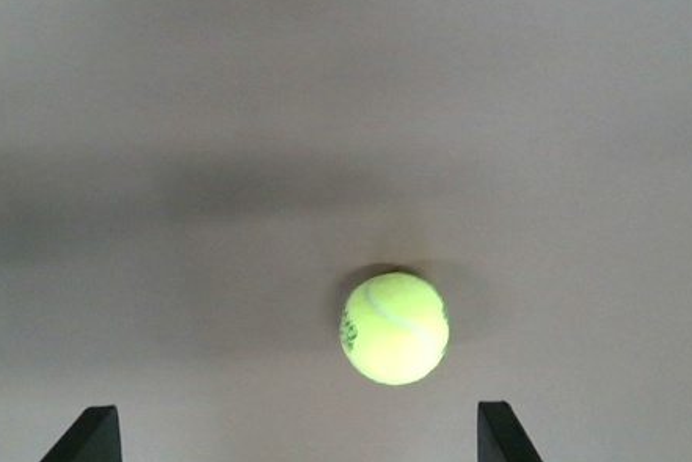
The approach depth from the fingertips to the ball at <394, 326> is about 7.2 inches.
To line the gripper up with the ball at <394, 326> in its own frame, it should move 1.7 inches to the right and 1.5 inches down.
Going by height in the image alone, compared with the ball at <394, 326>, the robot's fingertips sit lower.
